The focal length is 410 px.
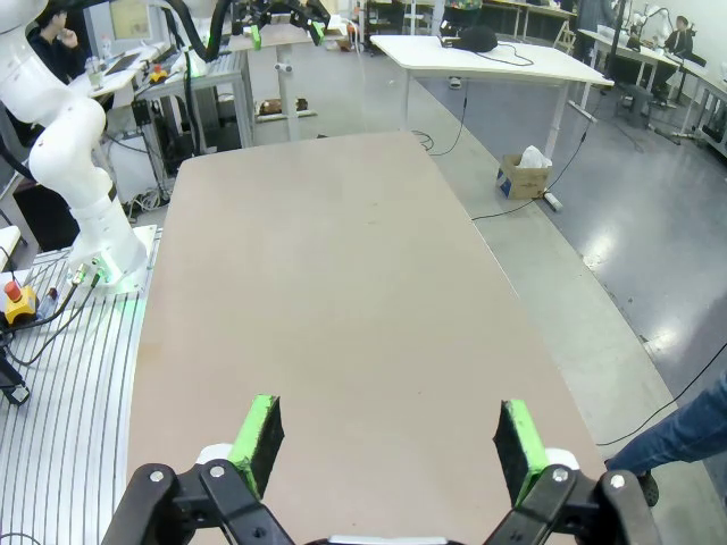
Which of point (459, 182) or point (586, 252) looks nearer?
point (586, 252)

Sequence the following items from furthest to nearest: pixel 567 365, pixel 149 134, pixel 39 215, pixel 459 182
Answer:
1. pixel 459 182
2. pixel 149 134
3. pixel 39 215
4. pixel 567 365

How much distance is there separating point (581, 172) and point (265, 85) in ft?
9.750

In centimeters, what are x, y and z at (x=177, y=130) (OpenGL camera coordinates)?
(-123.5, 108.2, -241.1)

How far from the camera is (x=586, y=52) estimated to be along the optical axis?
3.578 m

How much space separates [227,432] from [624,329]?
6.252ft

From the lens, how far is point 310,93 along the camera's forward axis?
358.0cm

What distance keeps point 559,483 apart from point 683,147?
5157 mm

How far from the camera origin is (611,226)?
226.4 centimetres

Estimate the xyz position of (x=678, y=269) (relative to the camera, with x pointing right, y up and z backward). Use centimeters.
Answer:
(198.9, 13.2, -200.8)

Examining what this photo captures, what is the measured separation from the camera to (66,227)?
6.203ft

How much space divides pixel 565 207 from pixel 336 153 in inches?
78.98

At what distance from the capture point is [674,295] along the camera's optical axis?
1861 mm

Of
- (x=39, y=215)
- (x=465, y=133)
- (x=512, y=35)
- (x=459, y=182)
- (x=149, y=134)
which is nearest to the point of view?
(x=39, y=215)

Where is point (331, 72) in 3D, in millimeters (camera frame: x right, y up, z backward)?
(-334, 2422, -4069)

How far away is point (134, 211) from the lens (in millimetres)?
2276

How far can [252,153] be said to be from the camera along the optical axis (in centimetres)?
96.3

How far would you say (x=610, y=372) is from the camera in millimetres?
1546

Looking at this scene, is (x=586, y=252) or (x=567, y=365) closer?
(x=567, y=365)

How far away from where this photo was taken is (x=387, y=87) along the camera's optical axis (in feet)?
12.094

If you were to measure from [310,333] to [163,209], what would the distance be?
6.947 ft

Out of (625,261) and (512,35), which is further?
(512,35)

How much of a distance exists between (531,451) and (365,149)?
0.947 m
